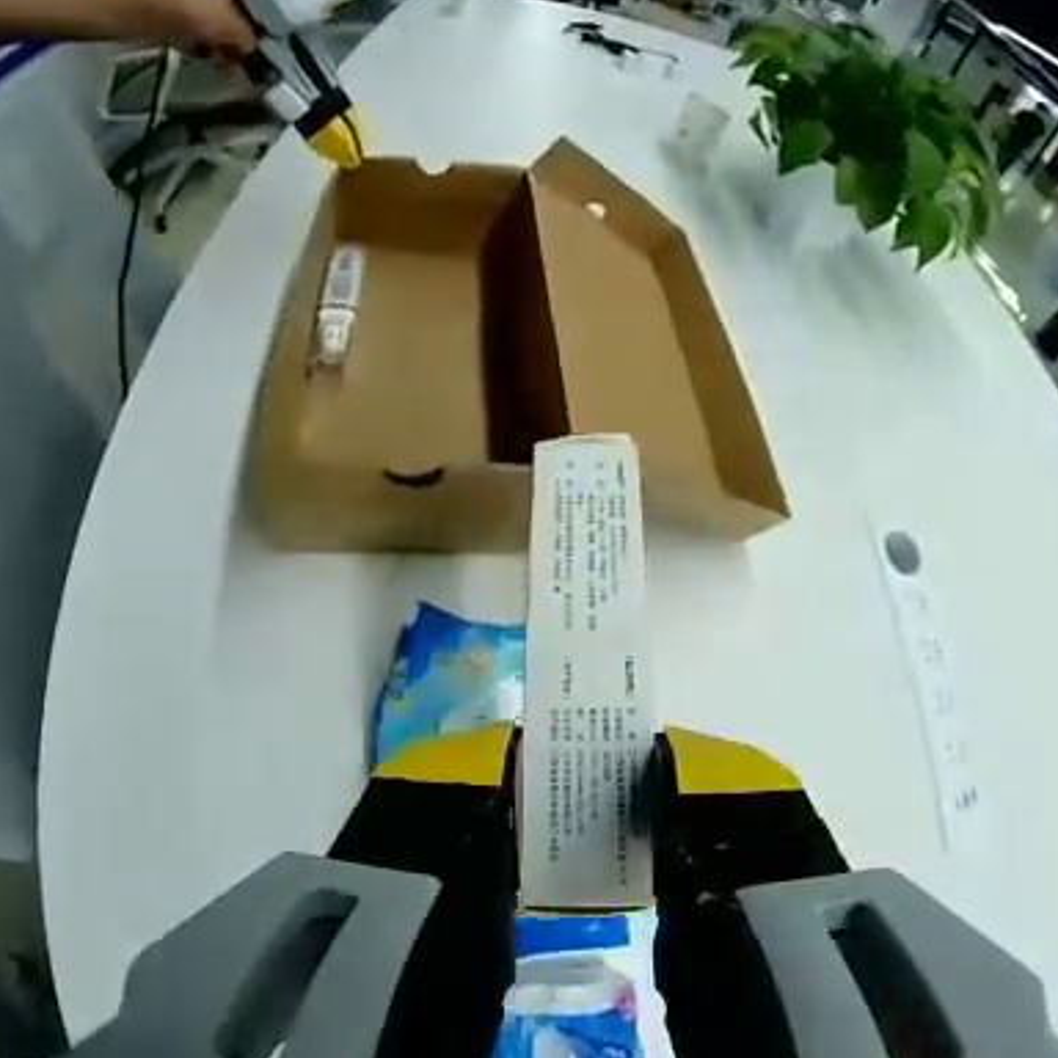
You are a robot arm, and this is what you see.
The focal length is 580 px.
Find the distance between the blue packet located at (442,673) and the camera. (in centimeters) 25.2 cm.
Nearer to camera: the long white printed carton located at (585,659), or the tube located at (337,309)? The long white printed carton.
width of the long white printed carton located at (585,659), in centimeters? 2.6 cm.
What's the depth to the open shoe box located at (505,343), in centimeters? 42.1 cm.
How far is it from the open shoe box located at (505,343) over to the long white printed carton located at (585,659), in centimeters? 33.5 cm.
